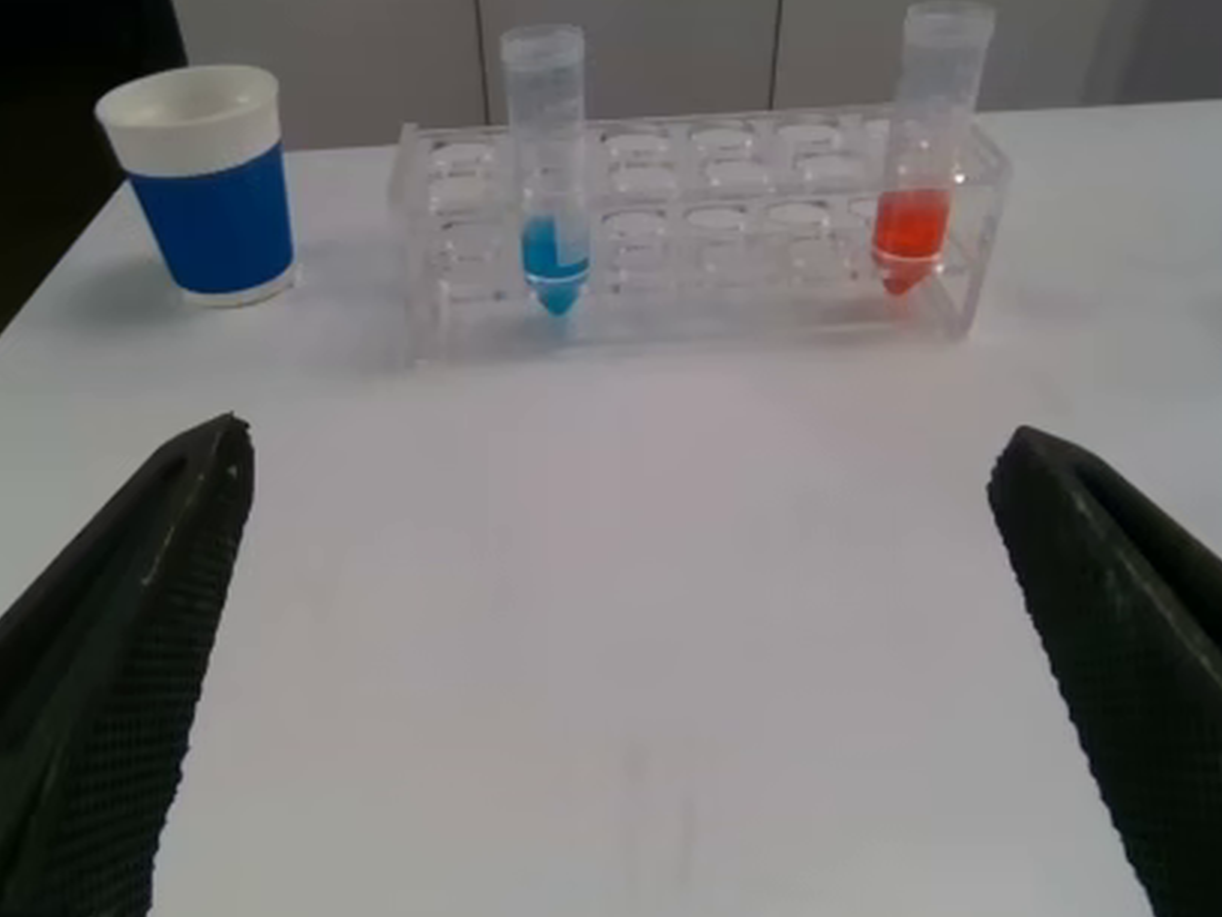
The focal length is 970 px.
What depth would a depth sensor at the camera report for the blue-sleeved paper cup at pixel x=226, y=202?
42.5 cm
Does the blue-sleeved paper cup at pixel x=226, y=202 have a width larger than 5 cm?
yes
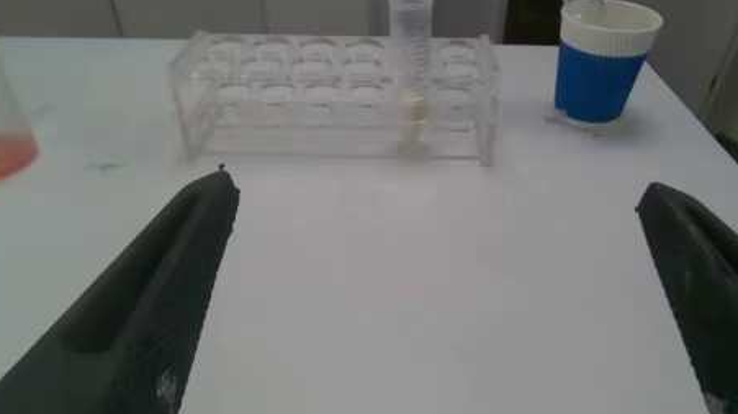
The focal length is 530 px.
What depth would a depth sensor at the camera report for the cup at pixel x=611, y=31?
39.7 cm
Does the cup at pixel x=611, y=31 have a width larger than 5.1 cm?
yes
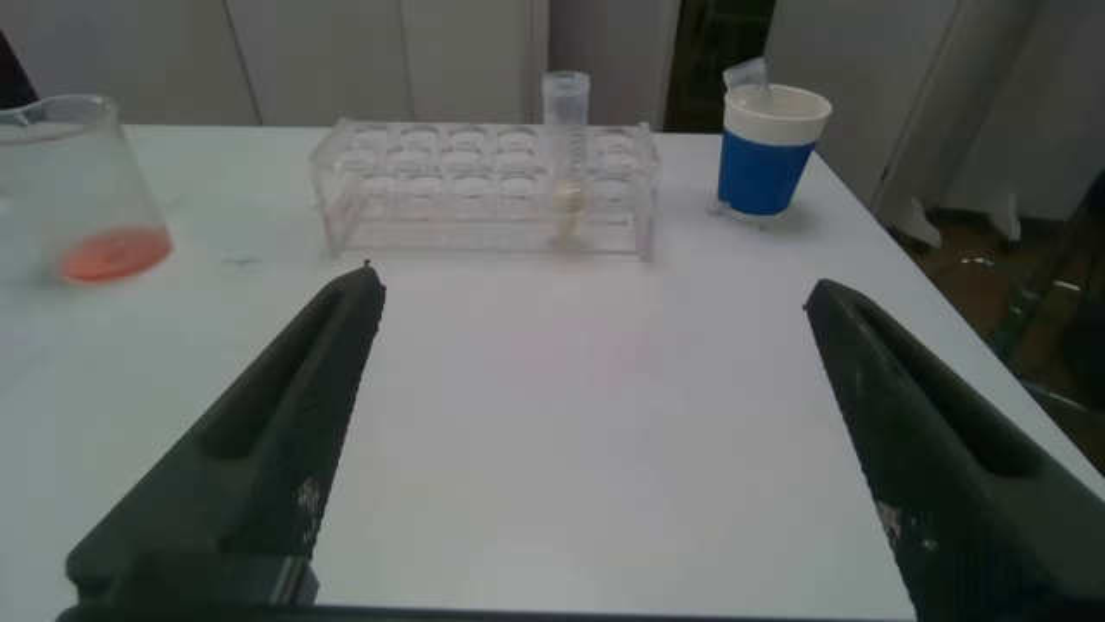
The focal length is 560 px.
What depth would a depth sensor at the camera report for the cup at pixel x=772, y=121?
39.9 cm
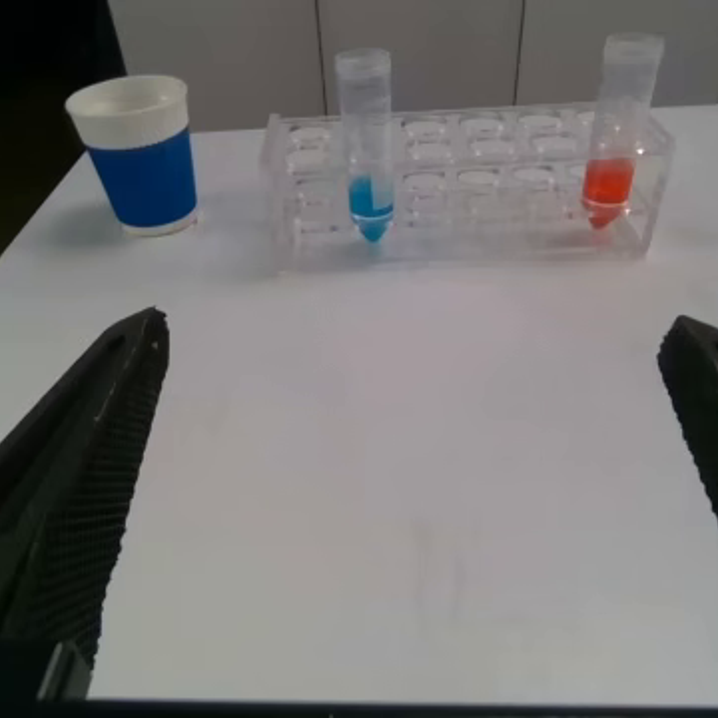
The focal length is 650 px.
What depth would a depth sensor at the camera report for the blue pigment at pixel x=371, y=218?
39.7 cm
